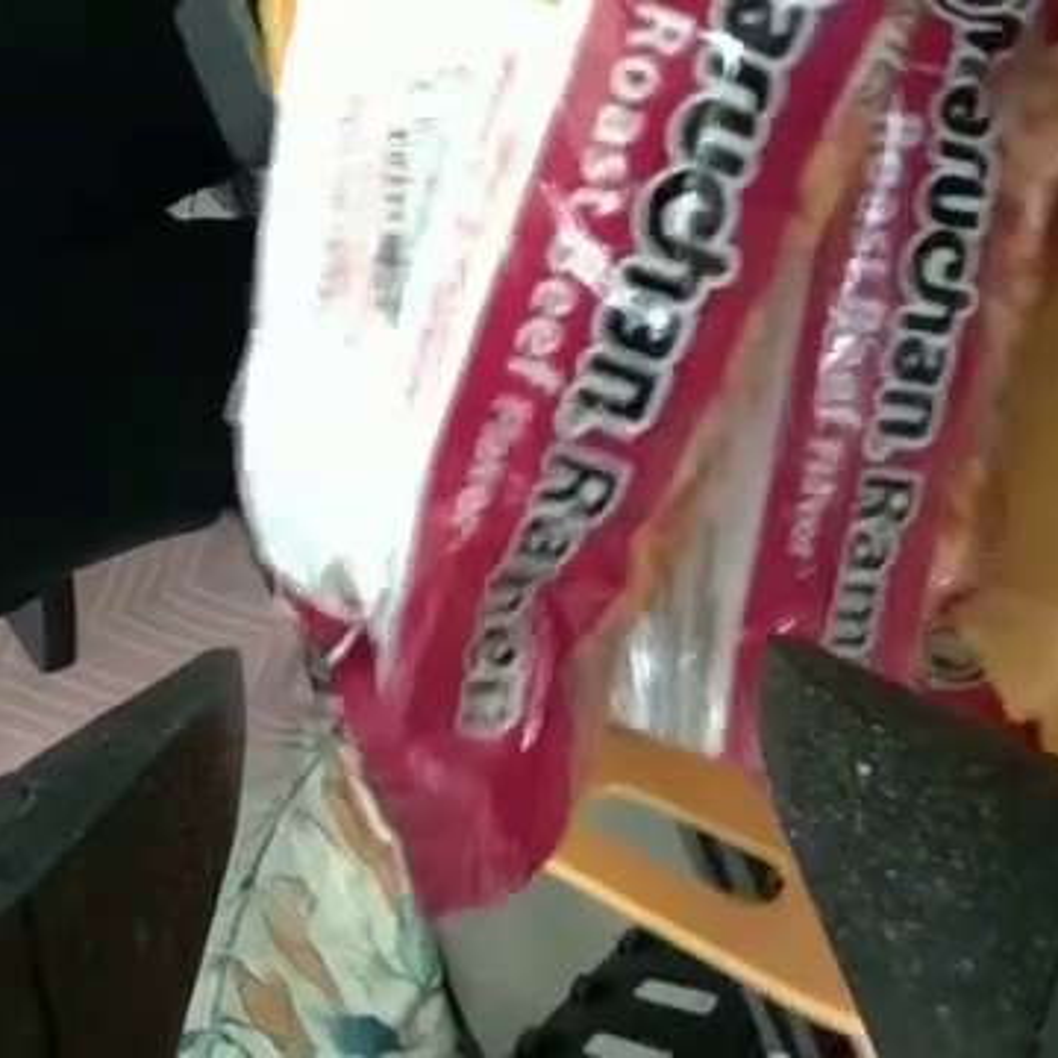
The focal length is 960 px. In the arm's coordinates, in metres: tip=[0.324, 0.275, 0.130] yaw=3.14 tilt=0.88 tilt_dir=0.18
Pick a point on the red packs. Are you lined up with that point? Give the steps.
Red packs: pixel (653, 351)
Going straight down, the gripper lands at: (716, 577)
Gap right in the picture ≈ -0.006 m
Gap up in the picture ≈ 0.034 m
Picture right, in the arm's axes = (cos(yaw), sin(yaw)) = (cos(3.14), sin(3.14)) = (-1.000, 0.002)
Picture up, in the arm's axes = (-sin(yaw), cos(yaw)) = (-0.002, -1.000)
Move = gap right · picture right + gap up · picture up = -0.006 · (-1.000, 0.002) + 0.034 · (-0.002, -1.000) = (0.006, -0.034) m
New position = tip + move = (0.324, 0.275) + (0.006, -0.034) = (0.330, 0.241) m
Length of the move = √(0.006² + (-0.034)²) = 0.035 m
Lined up (within 0.02 m)? 0.035 ≥ 0.02, so no
